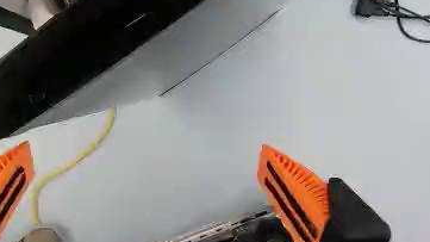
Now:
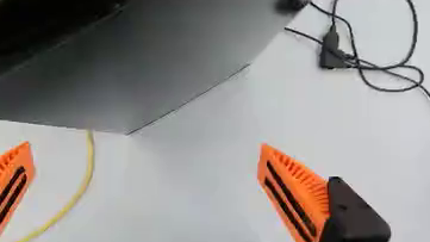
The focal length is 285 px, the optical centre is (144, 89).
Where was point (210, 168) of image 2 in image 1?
[229, 115]
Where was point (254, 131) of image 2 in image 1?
[277, 80]
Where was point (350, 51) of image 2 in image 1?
out of view
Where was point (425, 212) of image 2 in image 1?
out of view
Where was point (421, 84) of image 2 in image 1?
out of view
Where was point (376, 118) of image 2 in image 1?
[408, 70]
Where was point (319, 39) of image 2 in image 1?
out of view
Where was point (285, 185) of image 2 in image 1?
on the gripper
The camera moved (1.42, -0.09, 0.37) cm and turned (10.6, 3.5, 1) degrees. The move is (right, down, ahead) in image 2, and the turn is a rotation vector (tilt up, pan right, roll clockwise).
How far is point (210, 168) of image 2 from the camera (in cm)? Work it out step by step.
Same point in image 1: (229, 115)
Lens distortion: small
With the camera's turn undone = (229, 115) rotated by (-10.6, -3.5, -1) degrees = (214, 167)
Shift in x = 214 - 210 = 4 px, too small to triangulate
Depth by eye ≈ 87.8 cm
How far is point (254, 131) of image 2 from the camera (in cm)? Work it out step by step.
Same point in image 1: (277, 80)
Lens distortion: small
With the camera's turn undone = (277, 80) rotated by (-10.6, -3.5, -1) degrees = (258, 130)
Shift in x = 258 - 254 = 4 px, too small to triangulate
Depth by eye ≈ 89.1 cm
